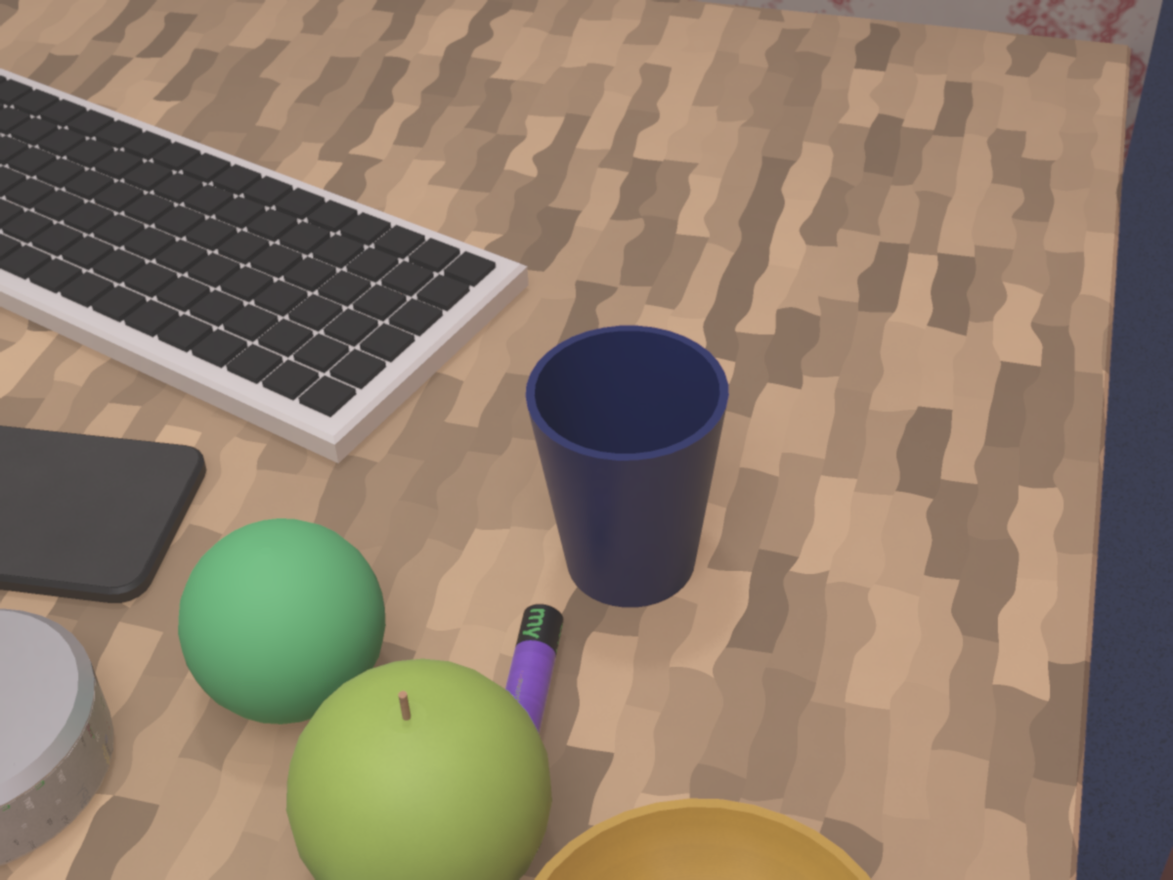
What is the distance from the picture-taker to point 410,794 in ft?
1.451

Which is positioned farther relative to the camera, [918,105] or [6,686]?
[918,105]

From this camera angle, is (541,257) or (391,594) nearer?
(391,594)

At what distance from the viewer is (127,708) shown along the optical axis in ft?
1.805

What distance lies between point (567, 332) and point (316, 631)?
0.225 m

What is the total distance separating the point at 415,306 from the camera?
0.676 metres

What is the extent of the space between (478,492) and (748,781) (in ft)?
0.534

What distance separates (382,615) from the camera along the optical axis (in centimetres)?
52.9

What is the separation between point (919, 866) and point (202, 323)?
0.362m

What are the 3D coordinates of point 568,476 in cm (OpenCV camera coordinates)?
(-0.6, 1.2, 52.8)

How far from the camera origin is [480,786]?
0.448 metres

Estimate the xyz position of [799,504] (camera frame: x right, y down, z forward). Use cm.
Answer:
(8.0, 2.4, 60.9)

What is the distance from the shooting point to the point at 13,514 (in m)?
0.608

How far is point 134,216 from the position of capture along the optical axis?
2.403ft

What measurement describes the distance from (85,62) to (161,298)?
24.3 centimetres

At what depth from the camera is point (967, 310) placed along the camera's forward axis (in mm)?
688

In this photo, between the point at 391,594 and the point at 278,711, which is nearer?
the point at 278,711

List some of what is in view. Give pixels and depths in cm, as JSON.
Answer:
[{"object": "battery", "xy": [535, 659], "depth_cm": 54.1}]
